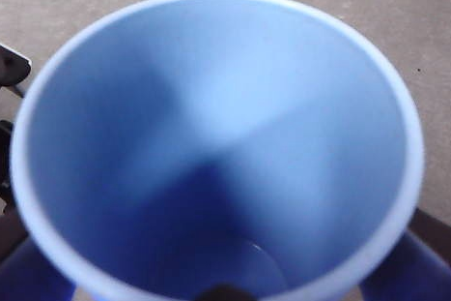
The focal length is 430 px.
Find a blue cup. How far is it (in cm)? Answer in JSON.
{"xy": [211, 138], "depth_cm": 13.6}
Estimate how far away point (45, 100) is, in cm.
8.8
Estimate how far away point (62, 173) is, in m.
0.09
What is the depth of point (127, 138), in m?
0.12
